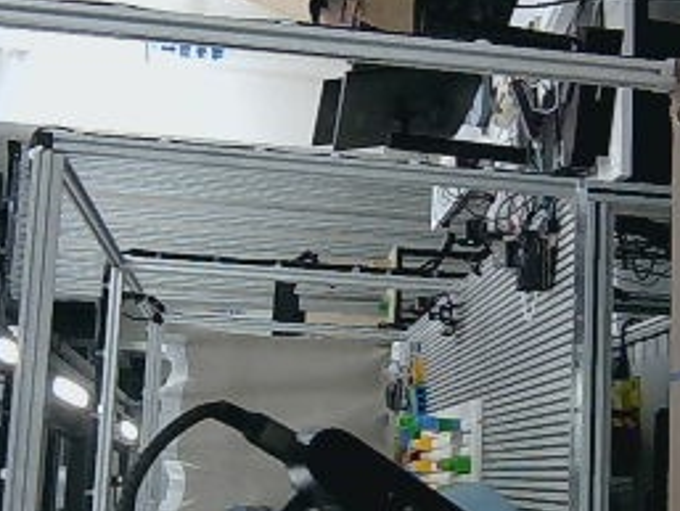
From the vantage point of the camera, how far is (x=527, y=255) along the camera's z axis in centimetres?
239.1

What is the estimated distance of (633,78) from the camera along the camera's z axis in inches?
60.73

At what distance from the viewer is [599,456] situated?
82.55 inches

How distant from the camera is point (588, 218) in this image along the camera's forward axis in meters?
2.150

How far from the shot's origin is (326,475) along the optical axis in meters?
0.419

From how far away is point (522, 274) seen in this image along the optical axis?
241.4 centimetres

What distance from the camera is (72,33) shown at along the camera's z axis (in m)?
1.558
